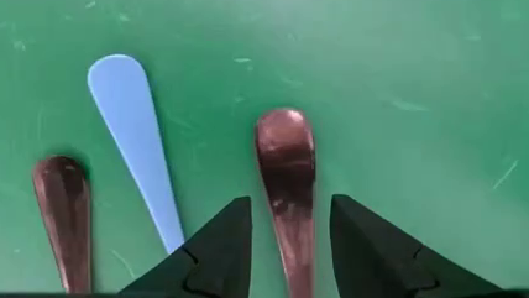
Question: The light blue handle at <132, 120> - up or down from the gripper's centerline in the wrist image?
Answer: Up

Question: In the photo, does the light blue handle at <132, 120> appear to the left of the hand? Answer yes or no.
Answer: Yes

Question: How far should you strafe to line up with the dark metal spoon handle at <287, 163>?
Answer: Right: 0.4 centimeters

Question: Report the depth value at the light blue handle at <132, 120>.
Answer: About 14.1 centimeters

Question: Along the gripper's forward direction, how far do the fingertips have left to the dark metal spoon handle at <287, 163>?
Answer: About 3.7 centimeters

